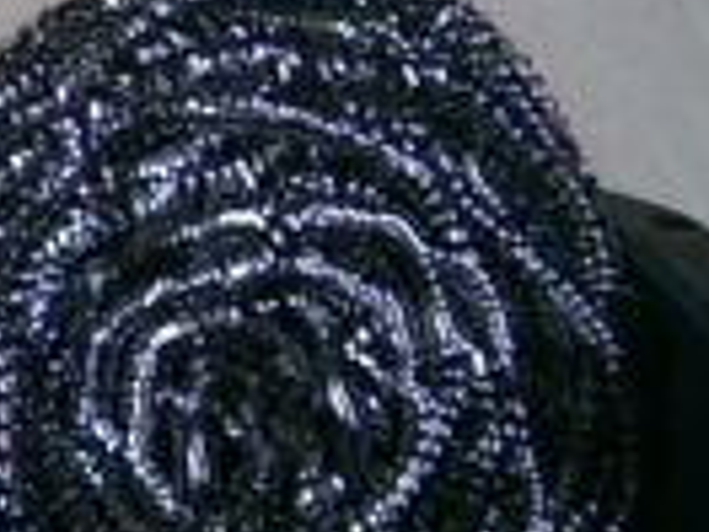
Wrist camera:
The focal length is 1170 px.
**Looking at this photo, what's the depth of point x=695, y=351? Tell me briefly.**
7.8 centimetres.

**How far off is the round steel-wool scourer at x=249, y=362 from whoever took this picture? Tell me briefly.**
Around 6.4 centimetres.

